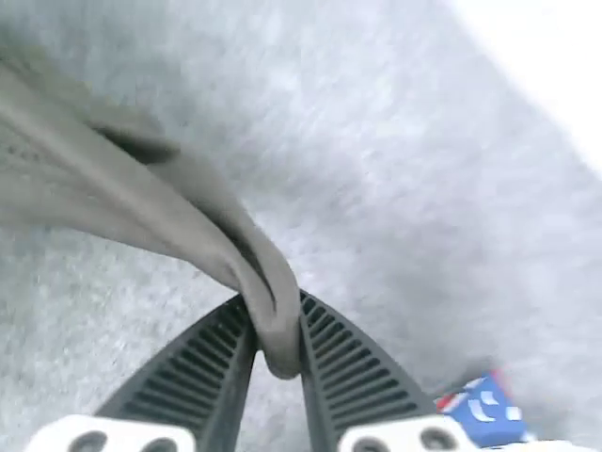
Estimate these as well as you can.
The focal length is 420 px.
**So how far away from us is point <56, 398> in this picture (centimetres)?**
about 27.4 centimetres

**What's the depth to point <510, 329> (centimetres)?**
about 37.6 centimetres

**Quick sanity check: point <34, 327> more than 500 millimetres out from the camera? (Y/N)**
N

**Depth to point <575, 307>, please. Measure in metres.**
about 0.398 metres

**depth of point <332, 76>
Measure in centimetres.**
about 34.2 centimetres

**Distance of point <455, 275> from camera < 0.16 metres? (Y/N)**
N

